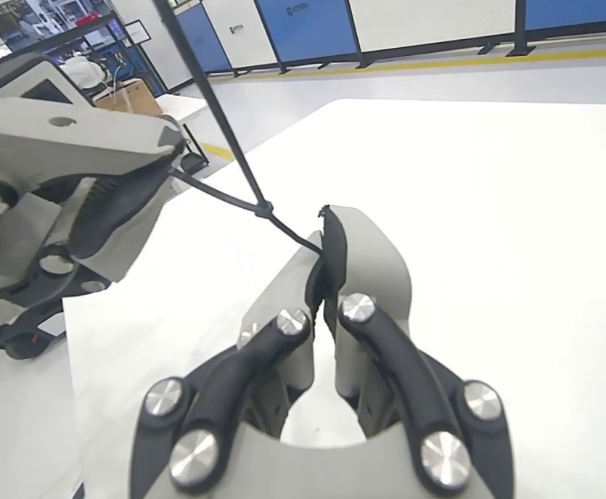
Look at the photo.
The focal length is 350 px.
Question: How much farther from the camera is pixel (316,200) than pixel (304,360)?
(A) 317 millimeters
(B) 225 millimeters
(C) 160 millimeters
(D) 114 millimeters
Answer: A

Question: What distance is pixel (134,275) from the camera at?
(A) 430 millimeters
(B) 789 millimeters
Answer: A

Question: How far away from the viewer does pixel (124,350) sit?
(A) 113 millimeters
(B) 564 millimeters
(C) 193 millimeters
(D) 330 millimeters
Answer: D

Question: State how much farther from the camera pixel (285,51) is than pixel (490,119).
(A) 5647 millimeters
(B) 2955 millimeters
Answer: B

Question: I'm wondering how far pixel (316,200) is from pixel (421,322).
(A) 113 millimeters
(B) 217 millimeters
Answer: B

Question: Range to pixel (421,322)?
(A) 464 millimeters
(B) 1842 millimeters
(C) 233 millimeters
(D) 925 millimeters
Answer: C

